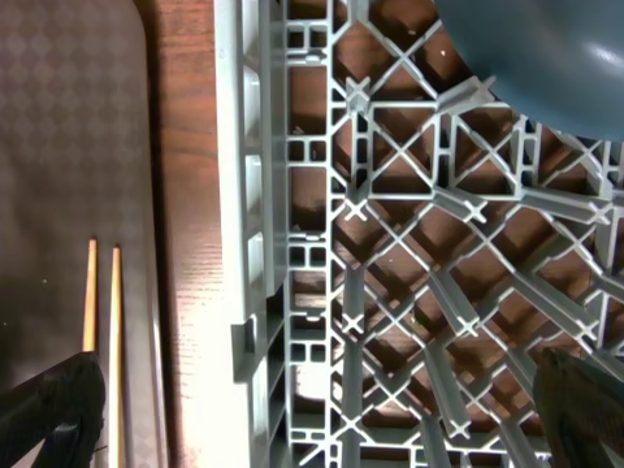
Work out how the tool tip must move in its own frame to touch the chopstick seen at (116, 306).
left 14.9 centimetres, then down 10.3 centimetres, then forward 17.9 centimetres

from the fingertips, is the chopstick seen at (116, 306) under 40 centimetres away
yep

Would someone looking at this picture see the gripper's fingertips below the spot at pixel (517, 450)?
nope

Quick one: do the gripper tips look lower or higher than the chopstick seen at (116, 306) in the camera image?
lower

